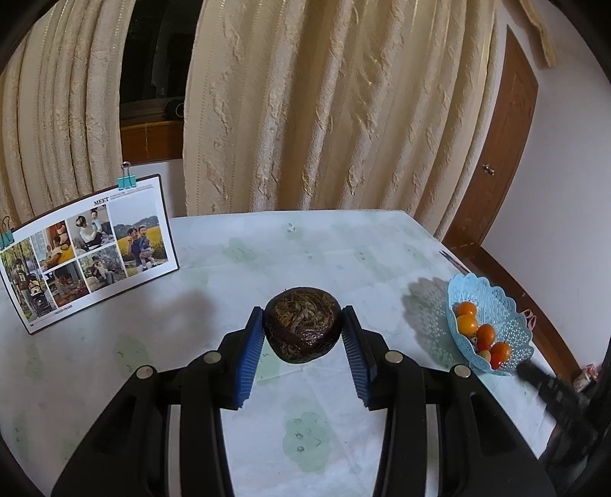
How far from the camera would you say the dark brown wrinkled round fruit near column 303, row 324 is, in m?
I'd estimate 0.102 metres.
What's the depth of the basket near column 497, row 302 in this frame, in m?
Depth: 0.335 metres.
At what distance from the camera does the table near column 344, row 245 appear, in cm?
About 44.9 centimetres.
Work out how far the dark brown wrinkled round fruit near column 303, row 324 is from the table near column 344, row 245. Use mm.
Just about 358 millimetres.
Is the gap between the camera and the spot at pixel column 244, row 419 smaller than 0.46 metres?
Yes
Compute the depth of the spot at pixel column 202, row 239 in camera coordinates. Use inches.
Around 15.0 inches.
